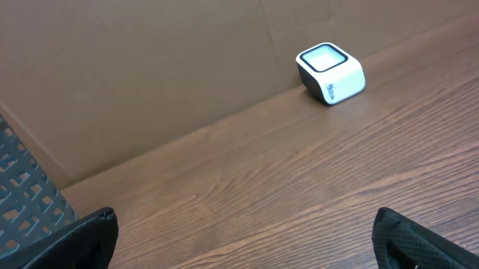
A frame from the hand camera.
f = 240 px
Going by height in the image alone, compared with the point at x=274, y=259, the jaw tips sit higher.
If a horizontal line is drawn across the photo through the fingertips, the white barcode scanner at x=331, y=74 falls above it.
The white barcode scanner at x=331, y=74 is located 430mm from the end effector's fingertips.
